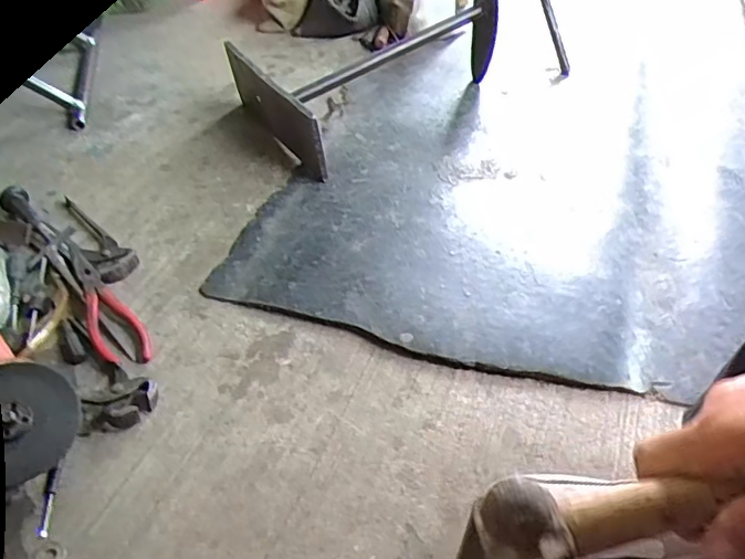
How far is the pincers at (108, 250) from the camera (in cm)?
73.1
